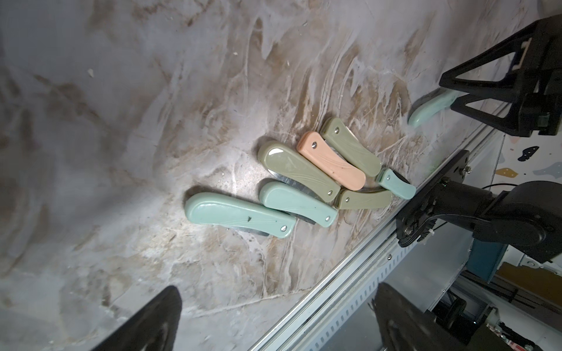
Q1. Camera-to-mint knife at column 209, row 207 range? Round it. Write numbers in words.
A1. Five inches

